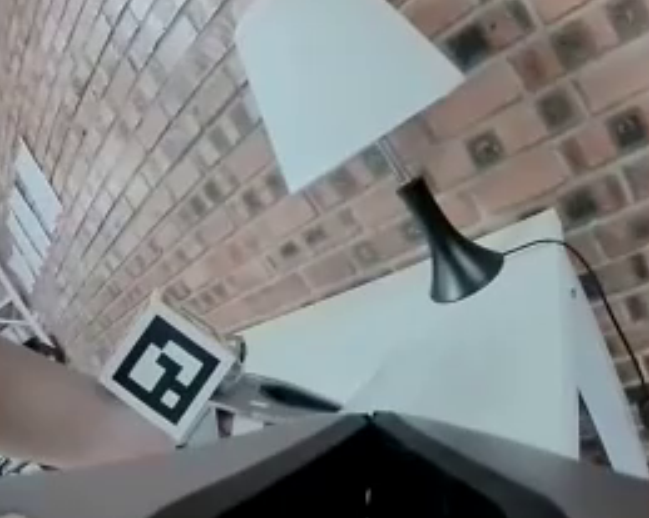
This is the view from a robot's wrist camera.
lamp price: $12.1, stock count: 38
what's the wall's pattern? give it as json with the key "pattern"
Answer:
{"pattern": "brick"}
Which is closer to the camera if you compare pixel x=542, y=281 and pixel x=309, y=201?
Answer:
pixel x=542, y=281
Looking at this photo, would you say pixel x=171, y=21 is nearer to the camera than the white shade at pixel x=342, y=71? Write 1 for yes and 0 for no.
Answer:
0
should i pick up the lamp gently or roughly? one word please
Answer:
gently
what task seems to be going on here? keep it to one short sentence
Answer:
a gripper seems to be working near a lamp on a white table.
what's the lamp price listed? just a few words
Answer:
it's $12.1
In this picture, how far from the camera is pixel x=489, y=486 (mm)?
Answer:
66
Distance from camera: which is greater, pixel x=442, y=351 or pixel x=399, y=166?
Answer:
pixel x=399, y=166
